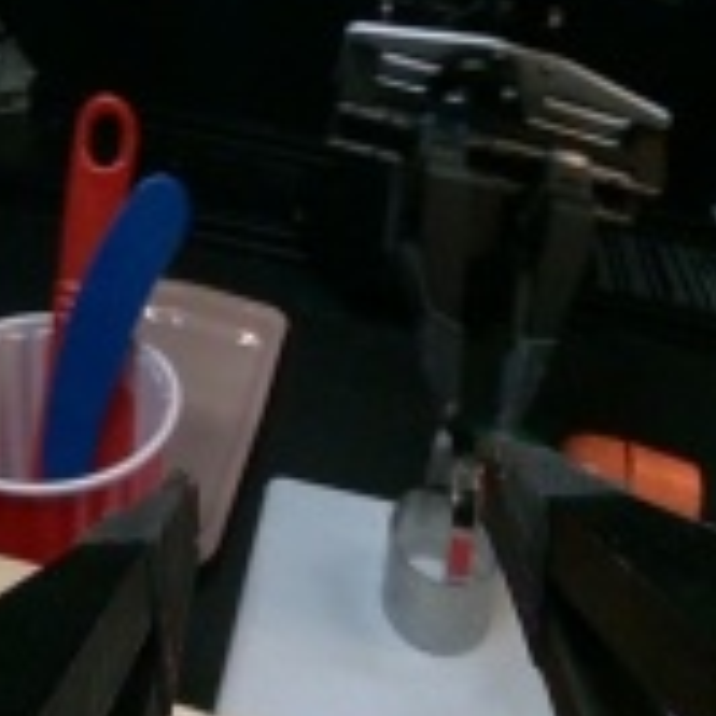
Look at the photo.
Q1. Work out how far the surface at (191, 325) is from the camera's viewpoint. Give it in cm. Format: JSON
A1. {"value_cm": 59.1}

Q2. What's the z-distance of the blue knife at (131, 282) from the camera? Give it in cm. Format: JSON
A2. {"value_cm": 33.6}

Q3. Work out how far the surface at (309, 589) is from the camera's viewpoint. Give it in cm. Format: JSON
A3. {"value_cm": 42.7}

